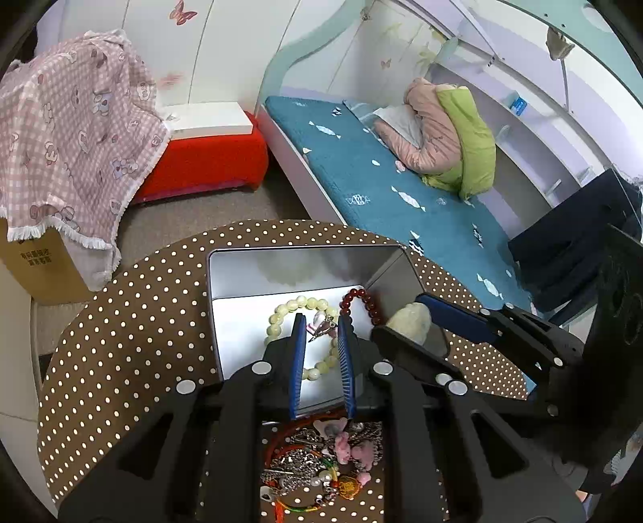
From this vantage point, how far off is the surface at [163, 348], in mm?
141 millimeters from the camera.
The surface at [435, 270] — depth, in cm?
I'd estimate 29.7 centimeters.
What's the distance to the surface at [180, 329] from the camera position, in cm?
Looks like 15.5 centimeters.
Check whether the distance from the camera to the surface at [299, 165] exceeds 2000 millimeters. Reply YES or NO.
NO
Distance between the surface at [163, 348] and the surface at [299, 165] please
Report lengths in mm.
876 millimeters or so.
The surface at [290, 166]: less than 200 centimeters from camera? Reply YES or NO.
YES
